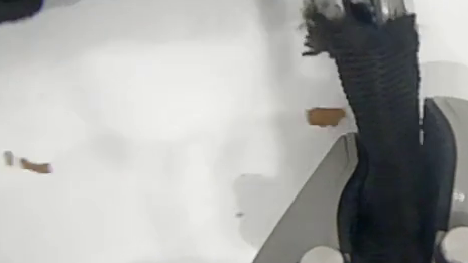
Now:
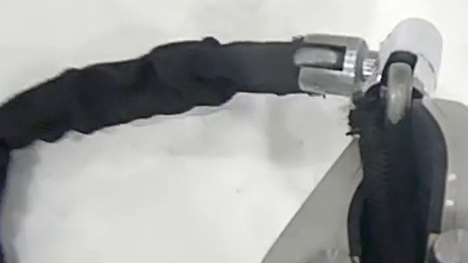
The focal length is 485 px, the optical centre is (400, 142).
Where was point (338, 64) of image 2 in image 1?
moved
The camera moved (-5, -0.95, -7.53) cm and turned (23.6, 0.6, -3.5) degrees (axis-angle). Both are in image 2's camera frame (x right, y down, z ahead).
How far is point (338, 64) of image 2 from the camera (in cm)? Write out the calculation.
Same point in image 1: it moved, so can't triangulate
Depth ≈ 12.7 cm
